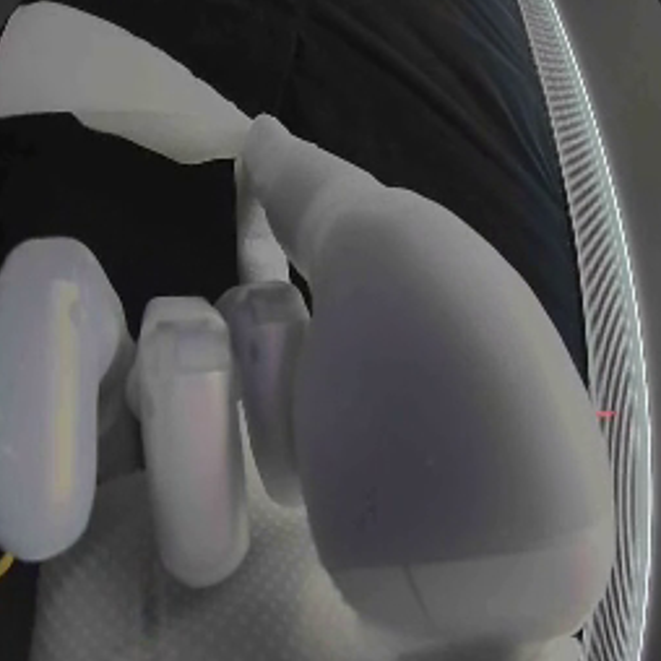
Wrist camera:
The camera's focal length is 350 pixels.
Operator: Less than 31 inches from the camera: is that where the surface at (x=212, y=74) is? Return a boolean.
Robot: True
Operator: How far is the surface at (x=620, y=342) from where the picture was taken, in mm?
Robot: About 1100 millimeters
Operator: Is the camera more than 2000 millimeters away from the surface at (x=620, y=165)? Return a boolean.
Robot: False
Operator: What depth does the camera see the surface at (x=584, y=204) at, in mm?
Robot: About 1290 millimeters
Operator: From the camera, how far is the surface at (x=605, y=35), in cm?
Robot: About 119.1 centimeters
